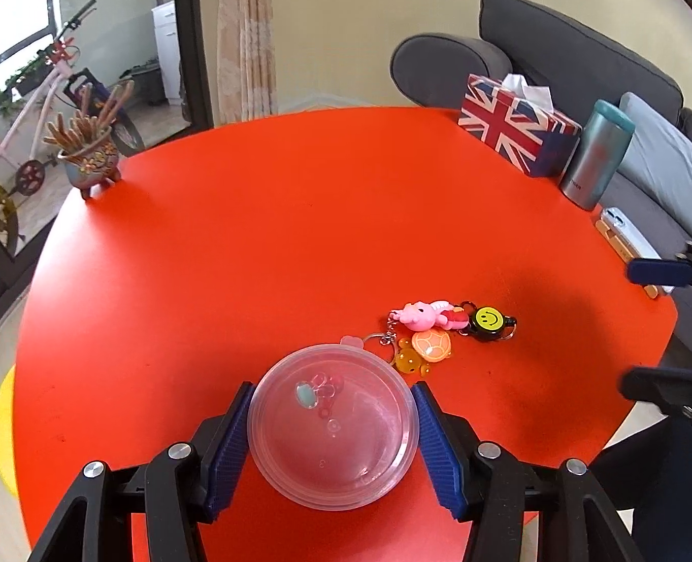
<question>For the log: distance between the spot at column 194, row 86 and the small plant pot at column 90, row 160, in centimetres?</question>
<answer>117.9 centimetres</answer>
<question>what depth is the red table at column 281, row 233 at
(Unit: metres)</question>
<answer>0.249 metres</answer>
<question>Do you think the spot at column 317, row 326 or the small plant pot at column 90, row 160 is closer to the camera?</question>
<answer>the spot at column 317, row 326</answer>
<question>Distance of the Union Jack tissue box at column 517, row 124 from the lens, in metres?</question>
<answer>0.349 metres</answer>
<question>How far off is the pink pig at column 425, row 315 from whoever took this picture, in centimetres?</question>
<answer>17.8 centimetres</answer>
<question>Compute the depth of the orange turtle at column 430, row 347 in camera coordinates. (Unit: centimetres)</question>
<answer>18.0 centimetres</answer>
